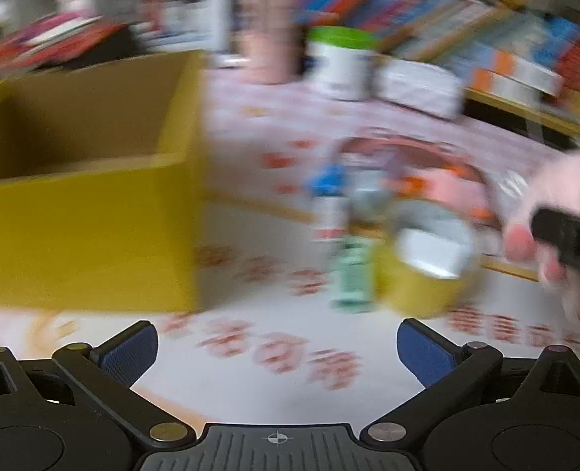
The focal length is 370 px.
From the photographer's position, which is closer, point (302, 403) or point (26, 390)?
point (26, 390)

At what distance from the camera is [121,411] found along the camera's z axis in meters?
0.064

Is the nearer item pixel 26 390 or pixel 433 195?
pixel 26 390

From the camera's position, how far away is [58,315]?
23.1 cm

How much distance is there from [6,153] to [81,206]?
26.6 cm

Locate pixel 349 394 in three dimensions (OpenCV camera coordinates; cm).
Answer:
(3.7, 9.8, 21.3)

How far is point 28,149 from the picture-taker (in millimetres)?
346

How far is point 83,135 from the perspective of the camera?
1.161 ft

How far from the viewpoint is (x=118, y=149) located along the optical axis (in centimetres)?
37.5

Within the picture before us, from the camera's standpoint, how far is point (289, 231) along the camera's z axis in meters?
0.316

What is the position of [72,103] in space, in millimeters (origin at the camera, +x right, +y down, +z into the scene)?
(-229, -139, 326)

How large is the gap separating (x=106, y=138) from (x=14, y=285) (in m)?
0.211

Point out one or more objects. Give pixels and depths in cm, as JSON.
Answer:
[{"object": "small blue-capped bottle", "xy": [330, 206], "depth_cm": 29.4}, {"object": "yellow open box", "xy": [49, 209], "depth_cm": 16.8}, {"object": "yellow tape roll", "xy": [425, 268], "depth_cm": 25.2}, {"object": "green packet", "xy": [350, 278], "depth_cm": 26.1}]

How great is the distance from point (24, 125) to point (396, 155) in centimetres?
39.5

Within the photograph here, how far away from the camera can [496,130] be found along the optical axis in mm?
531

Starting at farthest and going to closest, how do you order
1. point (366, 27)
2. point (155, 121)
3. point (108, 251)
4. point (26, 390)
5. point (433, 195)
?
1. point (366, 27)
2. point (155, 121)
3. point (433, 195)
4. point (108, 251)
5. point (26, 390)

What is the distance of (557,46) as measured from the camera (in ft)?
1.576

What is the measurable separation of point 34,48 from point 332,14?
24.29 inches
